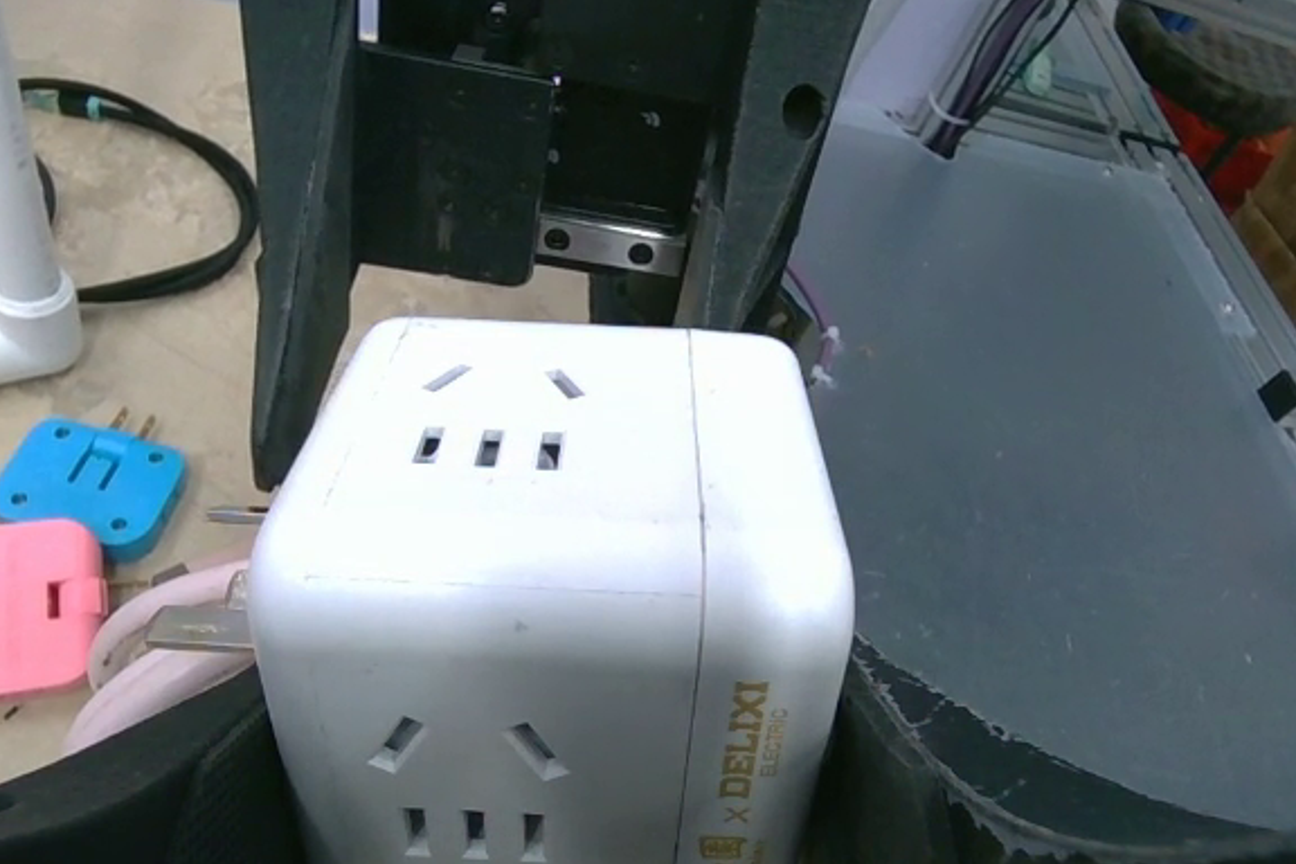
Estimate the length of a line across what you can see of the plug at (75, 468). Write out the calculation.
Real span ~ 6.8 cm
Edges: (18, 448), (175, 505)
Span in the image = sqrt((175 - 18)**2 + (505 - 448)**2) = 167 px
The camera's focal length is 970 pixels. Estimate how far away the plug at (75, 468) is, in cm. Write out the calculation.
Depth = focal length * real span / span in the image = 970 * 6.8 / 167 = 39.5 cm
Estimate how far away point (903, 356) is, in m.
0.621
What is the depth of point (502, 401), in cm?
10.8
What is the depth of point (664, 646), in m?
0.087
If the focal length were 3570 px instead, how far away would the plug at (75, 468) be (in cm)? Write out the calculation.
Depth = focal length * real span / span in the image = 3570 * 6.8 / 167 = 145.4 cm
